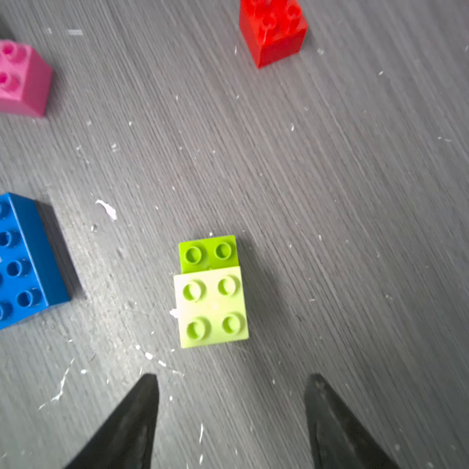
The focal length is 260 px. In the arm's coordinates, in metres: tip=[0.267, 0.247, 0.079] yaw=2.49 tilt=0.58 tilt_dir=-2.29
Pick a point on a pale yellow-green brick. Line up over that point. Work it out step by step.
Pale yellow-green brick: pixel (212, 308)
Going straight down, the gripper lands at: (238, 339)
Offset right in the picture ~ -0.013 m
Offset up in the picture ~ 0.022 m
Picture right, in the arm's axes = (cos(yaw), sin(yaw)) = (cos(2.49), sin(2.49)) = (-0.795, 0.606)
Picture up, in the arm's axes = (-sin(yaw), cos(yaw)) = (-0.606, -0.795)
Move = offset right * picture right + offset up * picture up = -0.013 * (-0.795, 0.606) + 0.022 * (-0.606, -0.795) = (-0.003, -0.025) m
Goal = tip + move = (0.267, 0.247) + (-0.003, -0.025) = (0.264, 0.222) m
Distance to move = sqrt((-0.003)**2 + (-0.025)**2) = 0.025 m
Lined up before moving (within 0.02 m)? 0.025 >= 0.02, so no
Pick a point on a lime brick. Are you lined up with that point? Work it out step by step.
Lime brick: pixel (208, 253)
Going straight down, the gripper lands at: (238, 339)
Offset right in the picture ~ -0.017 m
Offset up in the picture ~ 0.046 m
Picture right, in the arm's axes = (cos(yaw), sin(yaw)) = (cos(2.49), sin(2.49)) = (-0.795, 0.606)
Picture up, in the arm's axes = (-sin(yaw), cos(yaw)) = (-0.606, -0.795)
Move = offset right * picture right + offset up * picture up = -0.017 * (-0.795, 0.606) + 0.046 * (-0.606, -0.795) = (-0.014, -0.047) m
Goal = tip + move = (0.267, 0.247) + (-0.014, -0.047) = (0.253, 0.200) m
Distance to move = sqrt((-0.014)**2 + (-0.047)**2) = 0.049 m
Lined up (within 0.02 m)? 0.049 >= 0.02, so no
